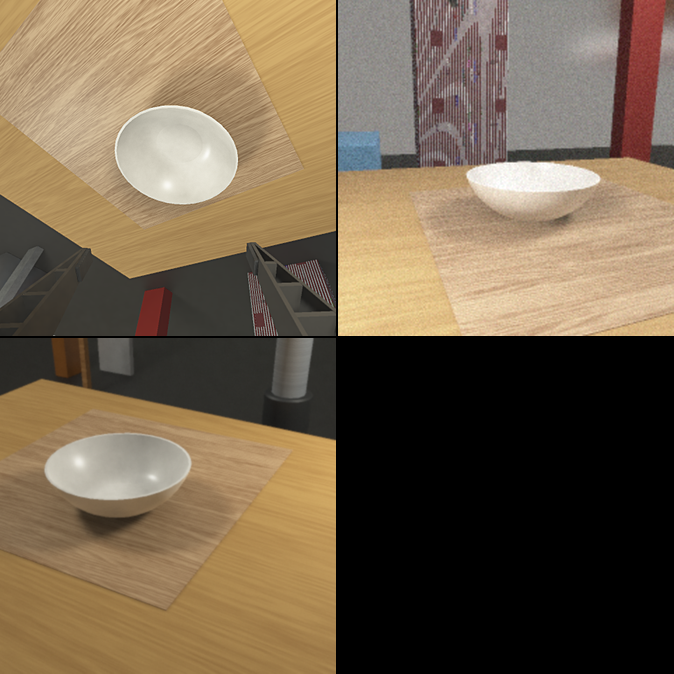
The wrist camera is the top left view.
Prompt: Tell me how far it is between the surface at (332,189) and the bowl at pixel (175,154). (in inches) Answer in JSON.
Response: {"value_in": 11.9}

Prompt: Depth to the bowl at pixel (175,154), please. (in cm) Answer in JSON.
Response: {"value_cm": 39.8}

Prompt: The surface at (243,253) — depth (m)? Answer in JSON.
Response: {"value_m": 1.720}

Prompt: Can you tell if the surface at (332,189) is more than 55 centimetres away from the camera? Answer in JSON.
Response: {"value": false}

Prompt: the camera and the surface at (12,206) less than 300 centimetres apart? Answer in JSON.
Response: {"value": true}

